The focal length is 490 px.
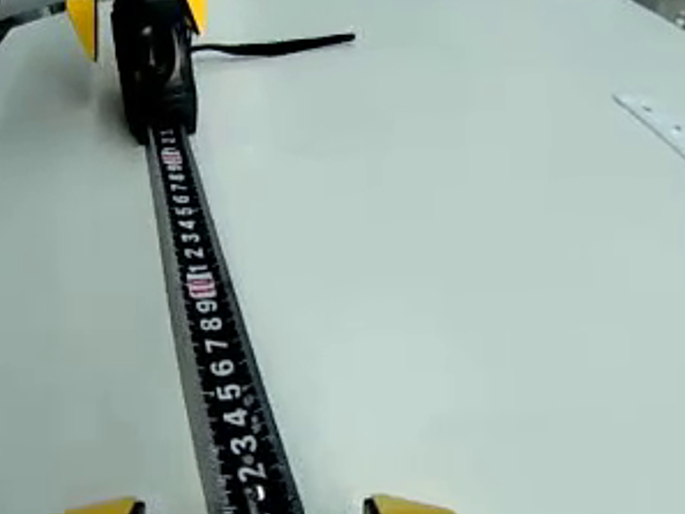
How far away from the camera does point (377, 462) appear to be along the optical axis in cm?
15.3

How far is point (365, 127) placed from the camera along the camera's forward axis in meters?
0.299

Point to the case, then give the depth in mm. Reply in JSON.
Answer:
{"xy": [155, 49], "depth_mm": 244}

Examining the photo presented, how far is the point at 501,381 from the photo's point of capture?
0.178m

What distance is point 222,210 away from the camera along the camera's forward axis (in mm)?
236

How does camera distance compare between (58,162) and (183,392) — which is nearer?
(183,392)

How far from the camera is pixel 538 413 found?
0.553 ft

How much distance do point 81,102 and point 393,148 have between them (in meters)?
0.235

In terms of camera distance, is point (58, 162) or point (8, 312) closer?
point (8, 312)

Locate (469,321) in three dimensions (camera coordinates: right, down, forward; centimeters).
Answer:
(5.3, 2.6, 19.7)

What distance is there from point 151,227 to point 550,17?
1.973 ft

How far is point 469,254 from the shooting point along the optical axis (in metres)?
0.225

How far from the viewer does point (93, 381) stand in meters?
0.162

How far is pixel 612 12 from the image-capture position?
68.7 centimetres

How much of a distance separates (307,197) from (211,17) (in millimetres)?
328

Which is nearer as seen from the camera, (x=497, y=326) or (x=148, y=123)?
(x=497, y=326)

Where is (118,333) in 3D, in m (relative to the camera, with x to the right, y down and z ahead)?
(-0.089, 0.031, 0.179)

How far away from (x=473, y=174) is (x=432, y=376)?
0.138 metres
